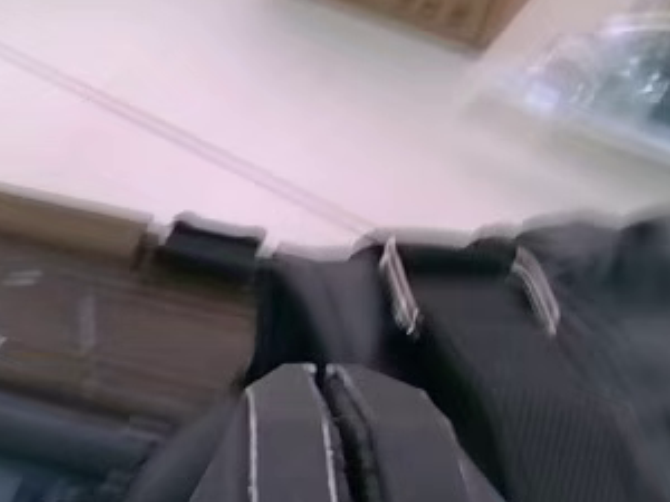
Prompt: I want to know how far the spot at (x=18, y=427) is from the camera.
Response: 233 mm

Prompt: How far away does the spot at (x=505, y=63) sit from the point where this was shot?
Response: 465 mm

Prompt: Camera-to-spot at (x=367, y=498) range?
Response: 68 mm

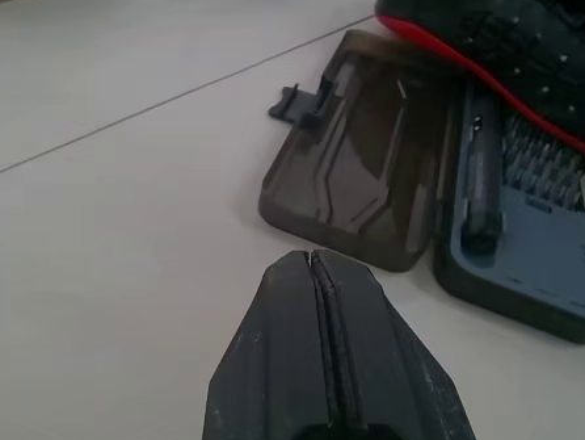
Prompt: I want to know how far the spot at (x=236, y=389) is from the camera.
Response: 62 mm

Prompt: How far away does the spot at (x=558, y=271) sit from the point where this was shot?
Response: 244 mm

Prompt: Camera-to-spot at (x=429, y=47) range?
Response: 321 mm

